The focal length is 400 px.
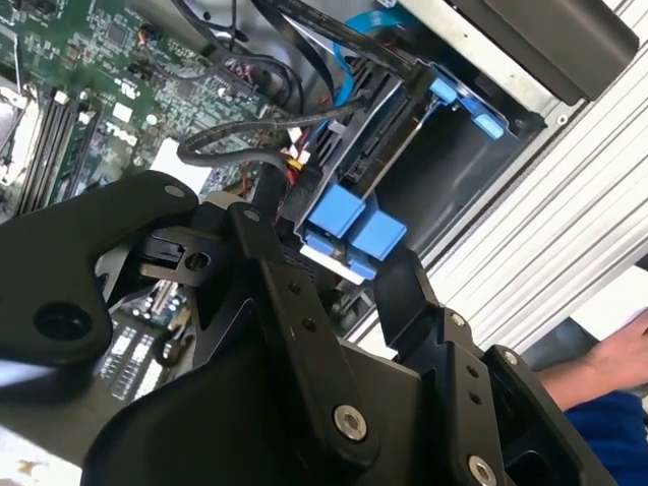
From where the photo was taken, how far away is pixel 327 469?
0.200 ft

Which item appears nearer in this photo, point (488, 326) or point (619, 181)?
point (619, 181)

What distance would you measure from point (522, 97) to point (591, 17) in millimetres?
38

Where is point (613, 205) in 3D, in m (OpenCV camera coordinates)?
(0.280, -0.036, 0.386)

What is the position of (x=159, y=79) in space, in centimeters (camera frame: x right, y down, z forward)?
(-13.0, -12.9, 31.5)

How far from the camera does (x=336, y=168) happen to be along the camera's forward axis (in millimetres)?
224

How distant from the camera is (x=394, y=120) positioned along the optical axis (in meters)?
0.205

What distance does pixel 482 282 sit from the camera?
1.426 feet

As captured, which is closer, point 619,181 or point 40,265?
point 40,265

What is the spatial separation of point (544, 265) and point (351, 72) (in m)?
0.319

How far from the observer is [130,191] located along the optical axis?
0.308 feet

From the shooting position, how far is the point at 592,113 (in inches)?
13.40

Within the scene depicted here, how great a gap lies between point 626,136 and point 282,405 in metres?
0.409

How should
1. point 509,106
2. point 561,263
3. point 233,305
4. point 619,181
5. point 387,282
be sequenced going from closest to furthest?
point 233,305, point 387,282, point 509,106, point 619,181, point 561,263

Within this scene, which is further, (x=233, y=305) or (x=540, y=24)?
(x=540, y=24)

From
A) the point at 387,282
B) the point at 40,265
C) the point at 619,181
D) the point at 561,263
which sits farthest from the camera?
the point at 561,263

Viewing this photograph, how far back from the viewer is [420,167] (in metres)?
0.293

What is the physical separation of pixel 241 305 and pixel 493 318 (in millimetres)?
432

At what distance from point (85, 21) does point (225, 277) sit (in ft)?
0.977

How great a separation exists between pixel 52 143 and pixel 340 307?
26.9 cm

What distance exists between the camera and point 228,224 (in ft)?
0.358

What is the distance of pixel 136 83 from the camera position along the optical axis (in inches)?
12.48

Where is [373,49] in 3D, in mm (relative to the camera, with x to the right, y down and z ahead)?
(21, -82, 169)
